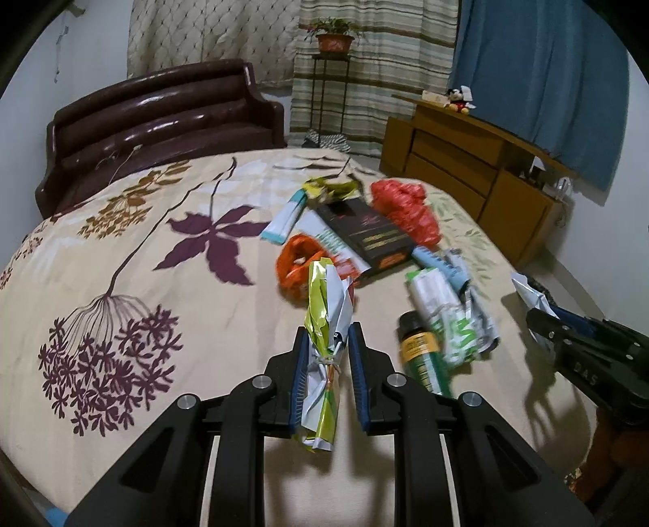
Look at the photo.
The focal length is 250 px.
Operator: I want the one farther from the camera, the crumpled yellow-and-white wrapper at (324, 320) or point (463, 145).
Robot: Point (463, 145)
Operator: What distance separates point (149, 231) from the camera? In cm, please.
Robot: 22.4 centimeters
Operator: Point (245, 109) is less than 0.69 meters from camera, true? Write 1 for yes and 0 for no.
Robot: 0
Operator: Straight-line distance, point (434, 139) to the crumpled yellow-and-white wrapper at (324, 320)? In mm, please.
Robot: 1628 millimeters
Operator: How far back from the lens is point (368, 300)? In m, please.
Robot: 0.186 meters
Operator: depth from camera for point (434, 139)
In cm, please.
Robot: 131.6 centimeters
